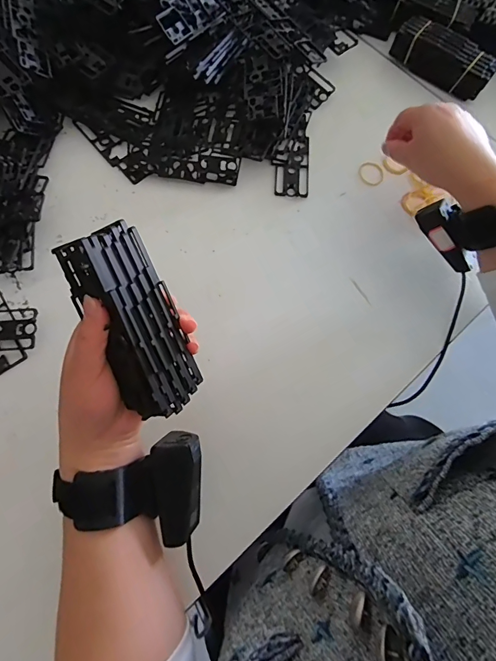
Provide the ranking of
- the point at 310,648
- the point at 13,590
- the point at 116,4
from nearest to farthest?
1. the point at 310,648
2. the point at 13,590
3. the point at 116,4

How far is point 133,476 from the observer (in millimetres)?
290

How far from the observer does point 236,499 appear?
0.395 m

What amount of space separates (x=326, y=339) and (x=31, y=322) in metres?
0.293

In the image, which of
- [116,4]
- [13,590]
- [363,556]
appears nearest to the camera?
[363,556]

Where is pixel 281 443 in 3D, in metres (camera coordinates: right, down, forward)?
(0.033, 0.109, 0.422)

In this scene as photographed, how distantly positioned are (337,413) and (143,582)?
22.6 cm

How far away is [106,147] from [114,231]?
259 millimetres

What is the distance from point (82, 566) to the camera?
27.7cm

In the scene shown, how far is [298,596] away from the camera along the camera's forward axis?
29.3cm

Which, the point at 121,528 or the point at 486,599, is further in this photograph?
the point at 121,528

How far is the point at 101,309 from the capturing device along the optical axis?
0.245 metres

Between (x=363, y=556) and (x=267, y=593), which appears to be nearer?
(x=363, y=556)

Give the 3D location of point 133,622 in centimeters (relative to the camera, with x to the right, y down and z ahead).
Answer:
(-7.1, 17.7, 27.4)

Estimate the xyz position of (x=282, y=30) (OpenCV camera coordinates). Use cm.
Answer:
(4.3, -37.0, 44.6)

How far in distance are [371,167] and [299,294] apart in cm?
18.1

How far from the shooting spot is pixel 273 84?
0.429 m

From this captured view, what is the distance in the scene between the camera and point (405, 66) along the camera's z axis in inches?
19.65

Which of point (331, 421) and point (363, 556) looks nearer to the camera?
point (363, 556)

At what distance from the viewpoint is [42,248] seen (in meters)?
0.404

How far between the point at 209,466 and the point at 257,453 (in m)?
0.048

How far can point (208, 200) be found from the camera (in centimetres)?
43.2

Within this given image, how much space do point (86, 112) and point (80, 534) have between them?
0.430m
